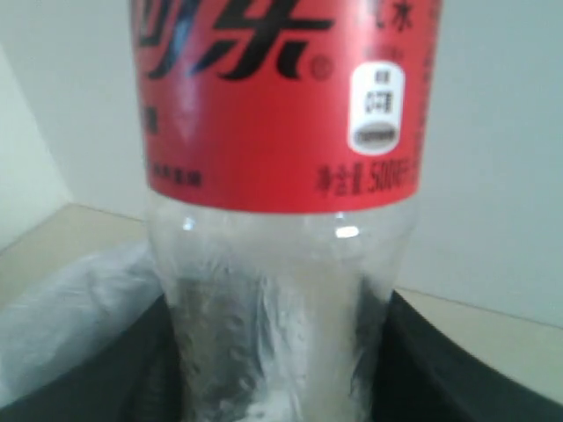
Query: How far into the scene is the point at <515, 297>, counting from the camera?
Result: 52.5 centimetres or so.
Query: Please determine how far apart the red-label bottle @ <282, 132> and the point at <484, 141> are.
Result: ~40.9 centimetres
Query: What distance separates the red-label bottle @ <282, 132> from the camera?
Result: 6.6 centimetres.
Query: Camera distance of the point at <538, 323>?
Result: Depth: 52.7 centimetres.
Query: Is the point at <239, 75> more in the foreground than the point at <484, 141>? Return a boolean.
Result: True
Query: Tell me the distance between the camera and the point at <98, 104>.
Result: The depth is 64.4 centimetres.
